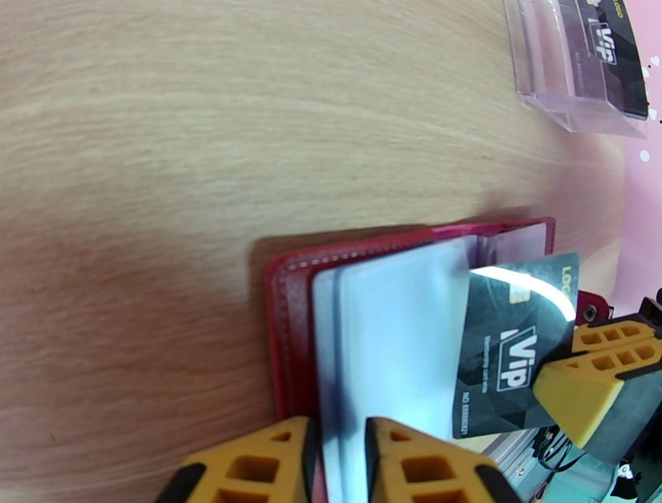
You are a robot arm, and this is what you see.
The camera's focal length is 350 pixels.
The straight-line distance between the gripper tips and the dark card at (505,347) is 7 cm.
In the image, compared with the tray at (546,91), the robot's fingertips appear lower.
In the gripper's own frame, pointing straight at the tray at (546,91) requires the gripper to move up.
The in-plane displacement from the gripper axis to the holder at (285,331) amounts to 1 cm to the left and 3 cm up.
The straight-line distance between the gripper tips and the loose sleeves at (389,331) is 3 cm.
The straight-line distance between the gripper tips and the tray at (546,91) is 20 cm.
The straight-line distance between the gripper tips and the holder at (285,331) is 3 cm.
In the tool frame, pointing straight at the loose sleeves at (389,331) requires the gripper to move up.
